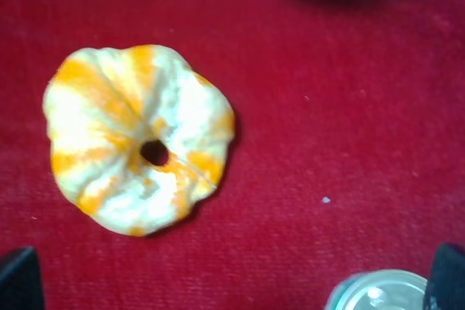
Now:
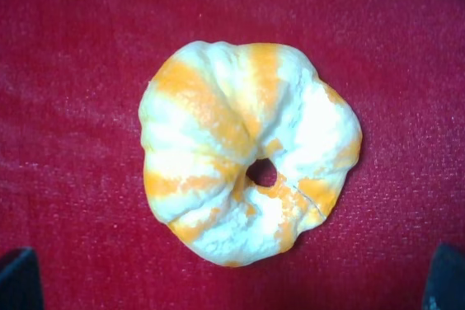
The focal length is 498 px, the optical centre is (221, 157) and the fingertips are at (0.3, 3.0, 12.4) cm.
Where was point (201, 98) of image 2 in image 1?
[89, 82]
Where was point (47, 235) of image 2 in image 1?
out of view
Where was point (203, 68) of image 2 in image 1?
[90, 61]
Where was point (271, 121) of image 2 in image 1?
[151, 99]
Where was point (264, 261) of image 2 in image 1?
[168, 232]
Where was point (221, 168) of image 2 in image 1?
[113, 141]
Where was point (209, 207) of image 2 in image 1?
[107, 176]
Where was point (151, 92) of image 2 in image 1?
[50, 87]
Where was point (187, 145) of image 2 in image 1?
[82, 124]
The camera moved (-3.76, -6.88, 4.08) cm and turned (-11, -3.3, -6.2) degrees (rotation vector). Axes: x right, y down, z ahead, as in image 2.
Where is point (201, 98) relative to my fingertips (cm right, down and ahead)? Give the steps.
Same point in image 1: (89, 82)
Lens distortion: small
With the camera's turn undone = (89, 82) rotated by (11, 3.3, 6.2) degrees = (128, -31)
Parallax in y = -31 - 98 = -129 px
Pixels from centre = -31 - 157 = -188 px
Depth = (focal length * move down - pixels from centre * move ahead) / parallax = (498 * (-6.88) - (-188) * 4.08) / (-129) = (-3426.24 - (-767.04)) / (-129) = -2659.2 / (-129) = 20.6 cm
Right of the camera = (x - centre x) * depth / focal length = (201 - 221) * 20.6 / 498 = -0.8 cm
Down from the camera = (y - centre y) * depth / focal length = (98 - 157) * 20.6 / 498 = -2.4 cm
From the fingertips = (right, down, depth) - fingertips = (-0.8, -2.4, 20.6) - (0.3, 3.0, 12.4) = (-1.1, -5.4, 8.2) cm
Would closing now pinch that exact spot? no
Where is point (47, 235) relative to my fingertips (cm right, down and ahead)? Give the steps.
Same point in image 1: out of view, so can't triangulate
Depth by eye: about 26.5 cm
Right of the camera: about -9.1 cm
Down from the camera: about 4.1 cm
From the fingertips = (right, down, depth) - fingertips = (-9.1, 4.1, 26.5) - (0.3, 3.0, 12.4) = (-9.4, 1.1, 14.1) cm
Would closing now pinch that exact spot? no
